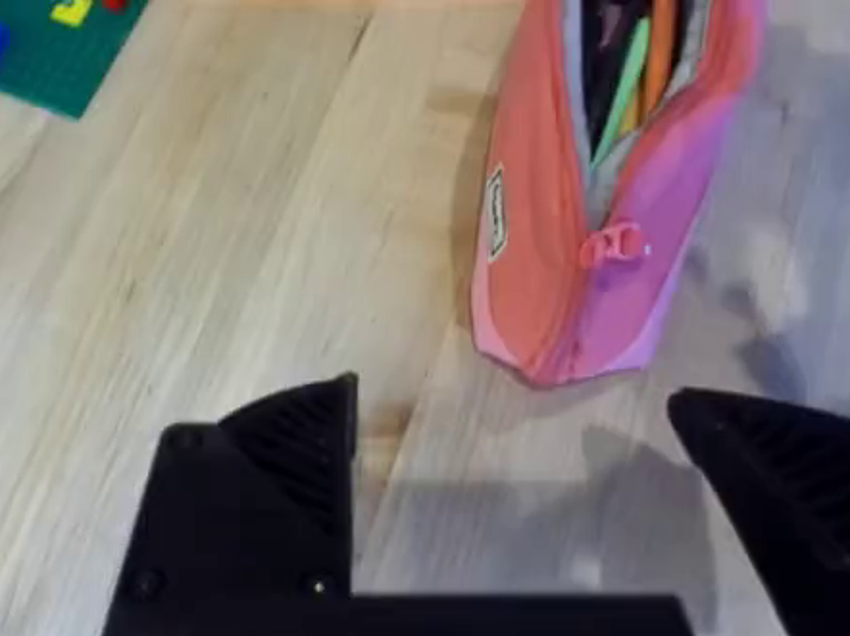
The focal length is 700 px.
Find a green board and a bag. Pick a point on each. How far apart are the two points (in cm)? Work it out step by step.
Green board: pixel (58, 56), depth ≈ 36.9 cm
Bag: pixel (583, 227), depth ≈ 23.9 cm
Offset across the image ≈ 26.0 cm
Depth offset = 36.9 − 23.9 = 13.0 cm
Distance = √(offset across the image² + depth offset²) = √(26.0² + 13.0²) = 29.1 cm
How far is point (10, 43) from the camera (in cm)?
37.2
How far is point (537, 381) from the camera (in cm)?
28.6
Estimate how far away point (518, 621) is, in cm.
10.4
